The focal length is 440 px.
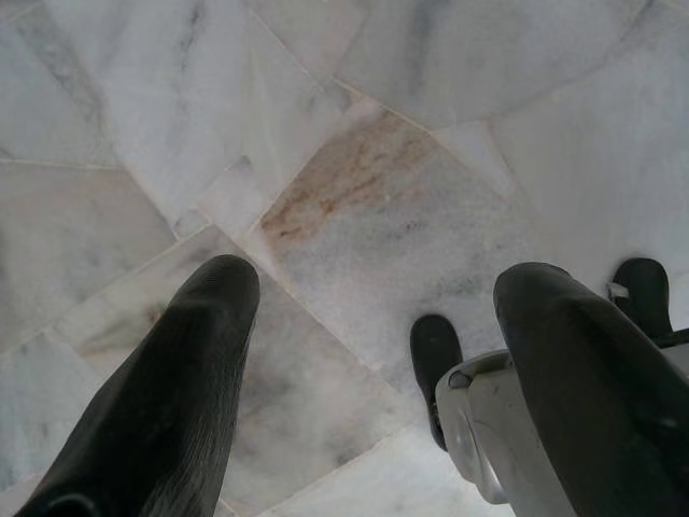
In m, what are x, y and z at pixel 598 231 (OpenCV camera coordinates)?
(0.350, -0.038, 0.616)

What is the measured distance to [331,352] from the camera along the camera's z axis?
2.129 feet

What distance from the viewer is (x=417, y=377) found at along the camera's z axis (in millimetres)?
622

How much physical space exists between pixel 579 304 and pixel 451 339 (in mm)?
559

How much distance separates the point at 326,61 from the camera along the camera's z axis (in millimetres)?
646

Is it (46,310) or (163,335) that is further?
(46,310)

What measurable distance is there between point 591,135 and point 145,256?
68.7cm

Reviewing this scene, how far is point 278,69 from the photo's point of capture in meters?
0.653

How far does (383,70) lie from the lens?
0.640 m

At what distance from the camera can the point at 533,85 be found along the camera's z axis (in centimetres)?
62.3

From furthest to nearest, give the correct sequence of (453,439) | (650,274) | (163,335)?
(650,274), (453,439), (163,335)

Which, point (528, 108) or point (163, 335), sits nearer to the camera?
point (163, 335)

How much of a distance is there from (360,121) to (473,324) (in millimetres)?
339

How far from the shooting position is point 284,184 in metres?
0.656

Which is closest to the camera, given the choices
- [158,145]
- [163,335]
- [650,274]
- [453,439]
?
[163,335]

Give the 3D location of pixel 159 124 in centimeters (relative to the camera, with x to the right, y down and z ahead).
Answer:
(-29.5, -20.8, 67.5)

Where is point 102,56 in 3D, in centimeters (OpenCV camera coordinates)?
(-39.1, -31.9, 68.4)

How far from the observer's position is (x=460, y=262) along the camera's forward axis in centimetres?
63.1

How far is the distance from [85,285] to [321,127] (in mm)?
451

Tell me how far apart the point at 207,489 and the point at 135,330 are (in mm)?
698

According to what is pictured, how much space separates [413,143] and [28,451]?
78.9 centimetres

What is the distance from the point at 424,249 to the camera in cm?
63.6
